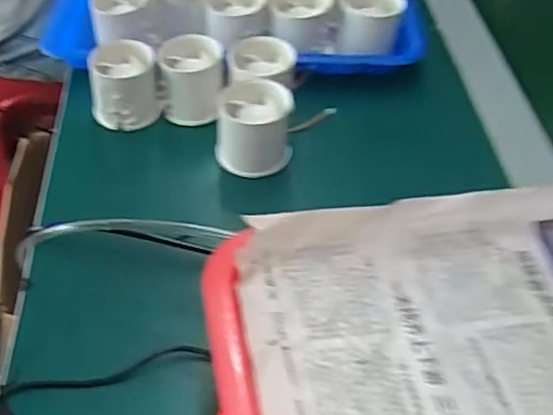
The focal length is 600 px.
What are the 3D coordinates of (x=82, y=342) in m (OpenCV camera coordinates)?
(-0.122, 0.085, 0.358)

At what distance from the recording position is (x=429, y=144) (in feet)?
1.82

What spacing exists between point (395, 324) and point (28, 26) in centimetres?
82.6

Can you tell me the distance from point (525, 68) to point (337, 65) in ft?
2.84

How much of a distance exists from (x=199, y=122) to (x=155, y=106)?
4.1 centimetres

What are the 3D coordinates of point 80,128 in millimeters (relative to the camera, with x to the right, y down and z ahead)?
(-173, -68, 513)

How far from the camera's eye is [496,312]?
0.970 ft

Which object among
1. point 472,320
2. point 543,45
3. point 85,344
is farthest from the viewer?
point 543,45

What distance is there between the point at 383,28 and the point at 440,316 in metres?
0.32

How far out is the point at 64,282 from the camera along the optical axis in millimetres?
398

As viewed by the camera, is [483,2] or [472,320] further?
[483,2]

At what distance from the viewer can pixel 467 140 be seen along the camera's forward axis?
0.56 meters

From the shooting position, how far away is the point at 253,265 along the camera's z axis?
29.9 cm

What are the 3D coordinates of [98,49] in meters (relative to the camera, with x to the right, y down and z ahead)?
(-0.151, -0.132, 0.500)

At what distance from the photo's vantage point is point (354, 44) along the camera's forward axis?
55.7cm

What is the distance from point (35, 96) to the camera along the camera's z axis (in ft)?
3.49

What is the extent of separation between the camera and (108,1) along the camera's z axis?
0.55 m

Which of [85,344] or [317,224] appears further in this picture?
[85,344]

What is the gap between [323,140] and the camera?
522mm

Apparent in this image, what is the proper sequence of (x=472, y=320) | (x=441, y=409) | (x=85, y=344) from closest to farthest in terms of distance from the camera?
1. (x=441, y=409)
2. (x=472, y=320)
3. (x=85, y=344)

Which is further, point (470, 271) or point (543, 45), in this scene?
point (543, 45)

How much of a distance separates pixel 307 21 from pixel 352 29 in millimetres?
41

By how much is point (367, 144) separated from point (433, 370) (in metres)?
0.29
